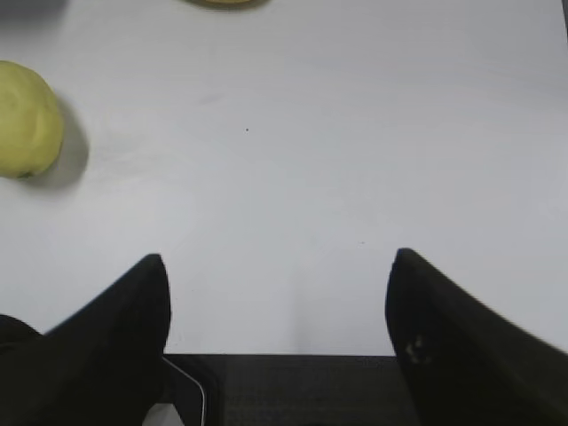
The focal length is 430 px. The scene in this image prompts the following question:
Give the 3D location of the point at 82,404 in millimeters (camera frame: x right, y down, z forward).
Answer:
(-32, 33, 70)

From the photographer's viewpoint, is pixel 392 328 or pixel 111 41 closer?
pixel 392 328

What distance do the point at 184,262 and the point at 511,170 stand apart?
10.28 inches

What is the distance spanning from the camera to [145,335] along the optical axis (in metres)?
0.101

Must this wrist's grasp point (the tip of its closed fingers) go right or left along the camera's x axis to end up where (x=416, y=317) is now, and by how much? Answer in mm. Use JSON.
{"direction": "right", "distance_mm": 31}

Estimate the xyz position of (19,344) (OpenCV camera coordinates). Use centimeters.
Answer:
(-17.7, 9.8, 29.2)

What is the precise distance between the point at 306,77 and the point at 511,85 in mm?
170

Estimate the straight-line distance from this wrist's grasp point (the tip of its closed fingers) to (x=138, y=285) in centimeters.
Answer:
4.0

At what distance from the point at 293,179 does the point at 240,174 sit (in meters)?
0.041

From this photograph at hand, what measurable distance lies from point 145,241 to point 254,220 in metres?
0.080

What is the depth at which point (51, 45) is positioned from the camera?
1.168 feet

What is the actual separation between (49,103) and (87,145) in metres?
0.043

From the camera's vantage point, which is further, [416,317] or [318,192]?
[318,192]

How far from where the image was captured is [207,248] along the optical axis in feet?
1.051

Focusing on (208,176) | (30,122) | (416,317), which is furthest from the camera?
(208,176)

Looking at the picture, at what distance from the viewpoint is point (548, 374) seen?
66 mm

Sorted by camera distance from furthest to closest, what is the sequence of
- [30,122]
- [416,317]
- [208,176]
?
1. [208,176]
2. [30,122]
3. [416,317]

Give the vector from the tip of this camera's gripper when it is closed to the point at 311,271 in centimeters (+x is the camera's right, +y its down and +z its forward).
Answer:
(2.0, 2.9, 19.8)

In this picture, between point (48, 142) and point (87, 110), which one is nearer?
point (48, 142)

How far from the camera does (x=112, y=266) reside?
1.032ft

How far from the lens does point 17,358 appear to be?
0.239ft

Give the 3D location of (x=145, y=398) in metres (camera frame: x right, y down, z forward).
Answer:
(-0.033, 0.047, 0.102)

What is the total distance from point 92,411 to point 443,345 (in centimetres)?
6.5

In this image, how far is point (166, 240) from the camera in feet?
1.051

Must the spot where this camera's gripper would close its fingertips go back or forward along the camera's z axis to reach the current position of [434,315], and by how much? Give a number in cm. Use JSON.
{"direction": "back", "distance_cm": 3.0}

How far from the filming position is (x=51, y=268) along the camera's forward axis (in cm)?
31.3

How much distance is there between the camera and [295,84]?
1.167 feet
